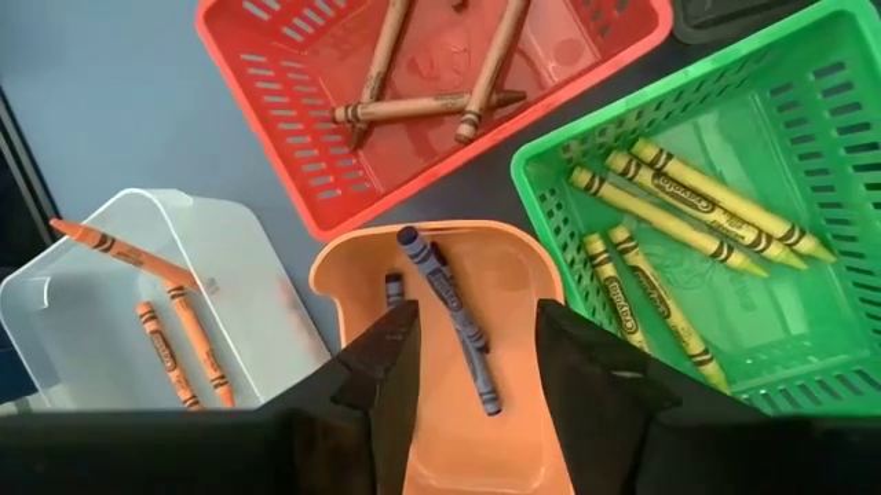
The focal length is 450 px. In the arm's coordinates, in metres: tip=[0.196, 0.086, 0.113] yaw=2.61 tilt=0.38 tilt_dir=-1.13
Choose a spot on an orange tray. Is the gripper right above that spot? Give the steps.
Orange tray: pixel (478, 454)
Going straight down, the gripper lands at: (530, 252)
Gap right in the image ~ -0.024 m
Gap up in the image ~ -0.109 m
Image right, in the arm's axes = (cos(yaw), sin(yaw)) = (cos(2.61), sin(2.61)) = (-0.862, 0.507)
Image up, in the arm's axes = (-sin(yaw), cos(yaw)) = (-0.507, -0.862)
Move = gap right * image right + gap up * image up = -0.024 * (-0.862, 0.507) + (-0.109) * (-0.507, -0.862) = (0.076, 0.082) m
New position = tip + move = (0.196, 0.086) + (0.076, 0.082) = (0.272, 0.168) m
Distance to move = sqrt(0.076**2 + 0.082**2) = 0.112 m
Lined up (within 0.02 m)? 0.112 >= 0.02, so no
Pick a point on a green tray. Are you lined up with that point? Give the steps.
Green tray: pixel (766, 114)
Going straight down, the gripper lands at: (530, 252)
Gap right in the image ~ 0.092 m
Gap up in the image ~ 0.060 m
Image right, in the arm's axes = (cos(yaw), sin(yaw)) = (cos(2.61), sin(2.61)) = (-0.862, 0.507)
Image up, in the arm's axes = (-sin(yaw), cos(yaw)) = (-0.507, -0.862)
Move = gap right * image right + gap up * image up = 0.092 * (-0.862, 0.507) + 0.060 * (-0.507, -0.862) = (-0.110, -0.005) m
New position = tip + move = (0.196, 0.086) + (-0.110, -0.005) = (0.086, 0.081) m
Distance to move = sqrt((-0.110)**2 + (-0.005)**2) = 0.110 m
Lined up (within 0.02 m)? 0.110 >= 0.02, so no
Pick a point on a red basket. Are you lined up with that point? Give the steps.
Red basket: pixel (289, 47)
Going straight down, the gripper lands at: (530, 252)
Gap right in the image ~ -0.120 m
Gap up in the image ~ 0.098 m
Image right, in the arm's axes = (cos(yaw), sin(yaw)) = (cos(2.61), sin(2.61)) = (-0.862, 0.507)
Image up, in the arm's axes = (-sin(yaw), cos(yaw)) = (-0.507, -0.862)
Move = gap right * image right + gap up * image up = -0.120 * (-0.862, 0.507) + 0.098 * (-0.507, -0.862) = (0.054, -0.145) m
New position = tip + move = (0.196, 0.086) + (0.054, -0.145) = (0.250, -0.059) m
Distance to move = sqrt(0.054**2 + (-0.145)**2) = 0.155 m
Lined up (within 0.02 m)? 0.155 >= 0.02, so no
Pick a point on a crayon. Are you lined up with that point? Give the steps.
Crayon: pixel (790, 234)
Going straight down, the gripper lands at: (530, 252)
Gap right in the image ~ 0.103 m
Gap up in the image ~ 0.012 m
Image right, in the arm's axes = (cos(yaw), sin(yaw)) = (cos(2.61), sin(2.61)) = (-0.862, 0.507)
Image up, in the arm's axes = (-sin(yaw), cos(yaw)) = (-0.507, -0.862)
Move = gap right * image right + gap up * image up = 0.103 * (-0.862, 0.507) + 0.012 * (-0.507, -0.862) = (-0.095, 0.042) m
New position = tip + move = (0.196, 0.086) + (-0.095, 0.042) = (0.101, 0.128) m
Distance to move = sqrt((-0.095)**2 + 0.042**2) = 0.104 m
Lined up (within 0.02 m)? 0.104 >= 0.02, so no
